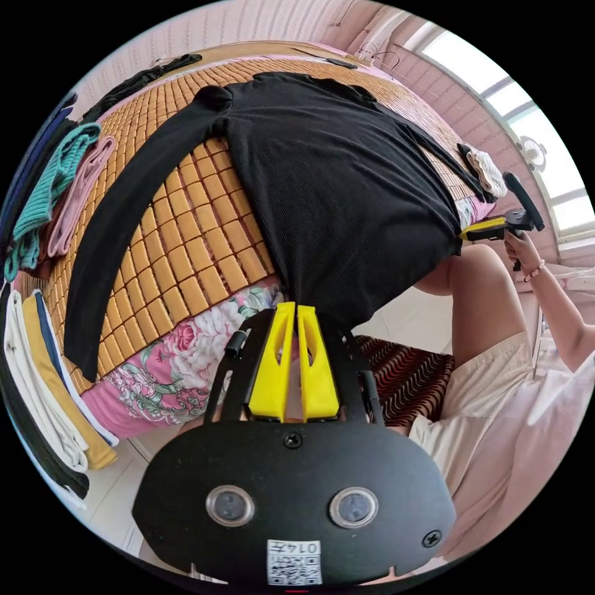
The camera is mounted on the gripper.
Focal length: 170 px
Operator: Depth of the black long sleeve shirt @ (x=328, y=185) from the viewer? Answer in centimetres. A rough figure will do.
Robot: 25cm
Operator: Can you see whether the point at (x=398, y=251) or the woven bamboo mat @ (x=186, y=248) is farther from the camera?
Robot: The point at (x=398, y=251)
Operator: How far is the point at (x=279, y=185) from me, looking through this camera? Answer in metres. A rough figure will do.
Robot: 0.24m
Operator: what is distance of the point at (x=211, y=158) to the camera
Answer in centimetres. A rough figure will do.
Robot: 22cm
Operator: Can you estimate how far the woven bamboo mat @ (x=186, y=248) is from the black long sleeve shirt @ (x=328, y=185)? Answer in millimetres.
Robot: 241mm
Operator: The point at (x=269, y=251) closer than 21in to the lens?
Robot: Yes
